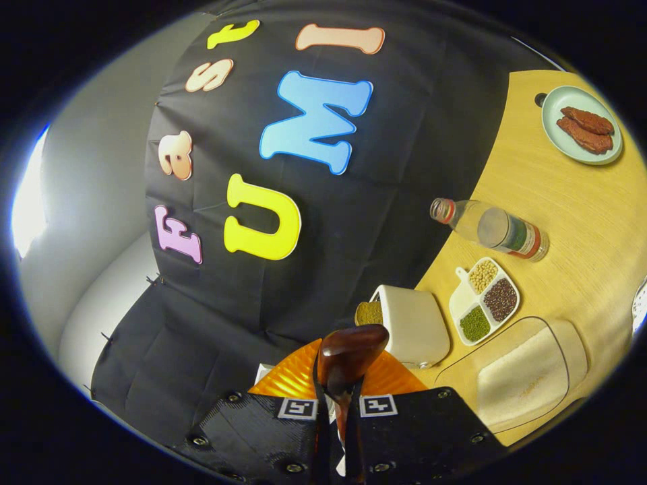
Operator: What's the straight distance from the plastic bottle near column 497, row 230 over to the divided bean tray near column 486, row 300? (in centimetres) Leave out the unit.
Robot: 20.0
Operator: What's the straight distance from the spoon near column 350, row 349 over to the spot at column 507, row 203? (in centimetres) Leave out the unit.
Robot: 45.5
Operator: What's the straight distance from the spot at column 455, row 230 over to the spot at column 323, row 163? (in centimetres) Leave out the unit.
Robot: 45.9
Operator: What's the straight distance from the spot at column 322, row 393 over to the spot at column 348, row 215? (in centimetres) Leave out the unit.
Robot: 59.9
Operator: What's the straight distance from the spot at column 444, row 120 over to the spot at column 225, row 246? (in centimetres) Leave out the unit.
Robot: 90.2
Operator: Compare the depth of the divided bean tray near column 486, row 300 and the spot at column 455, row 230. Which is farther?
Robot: divided bean tray near column 486, row 300
